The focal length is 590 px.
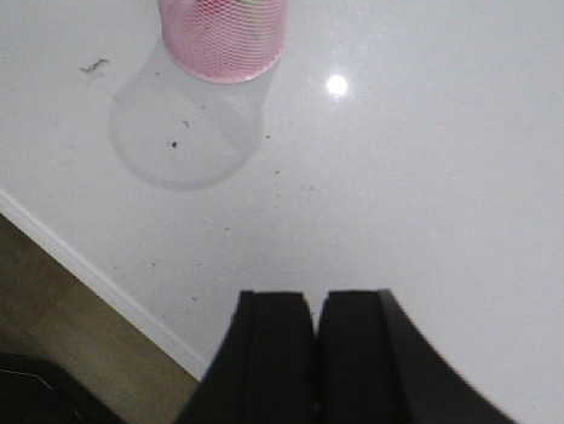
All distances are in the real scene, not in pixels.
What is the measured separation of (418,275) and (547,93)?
0.167m

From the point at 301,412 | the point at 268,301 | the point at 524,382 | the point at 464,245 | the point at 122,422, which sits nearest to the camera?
the point at 301,412

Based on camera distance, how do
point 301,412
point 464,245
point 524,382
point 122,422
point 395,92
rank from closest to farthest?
1. point 301,412
2. point 524,382
3. point 464,245
4. point 395,92
5. point 122,422

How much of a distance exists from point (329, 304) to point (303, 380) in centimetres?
2.3

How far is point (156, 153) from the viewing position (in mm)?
370

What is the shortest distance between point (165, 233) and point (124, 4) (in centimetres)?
16.6

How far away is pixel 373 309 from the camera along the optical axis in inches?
4.36

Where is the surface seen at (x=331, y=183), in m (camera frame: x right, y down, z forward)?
(0.031, -0.018, 0.372)

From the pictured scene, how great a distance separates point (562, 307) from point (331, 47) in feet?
0.728

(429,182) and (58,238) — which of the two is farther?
(429,182)

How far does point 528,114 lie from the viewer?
1.316 feet

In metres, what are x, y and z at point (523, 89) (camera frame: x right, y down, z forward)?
(0.169, -0.086, 0.408)

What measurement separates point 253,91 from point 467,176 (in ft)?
0.493

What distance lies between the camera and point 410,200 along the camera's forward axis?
373mm

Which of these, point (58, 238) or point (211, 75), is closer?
point (58, 238)

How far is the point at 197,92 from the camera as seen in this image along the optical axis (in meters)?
0.386

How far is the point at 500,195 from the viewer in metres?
0.379

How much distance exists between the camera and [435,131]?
39.1 cm

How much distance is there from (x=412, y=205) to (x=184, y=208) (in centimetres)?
14.0

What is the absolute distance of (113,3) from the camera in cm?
40.4

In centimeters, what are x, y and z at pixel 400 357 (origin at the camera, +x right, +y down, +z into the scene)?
(1.8, 2.2, 9.3)

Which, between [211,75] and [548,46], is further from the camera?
[548,46]

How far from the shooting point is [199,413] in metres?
0.086
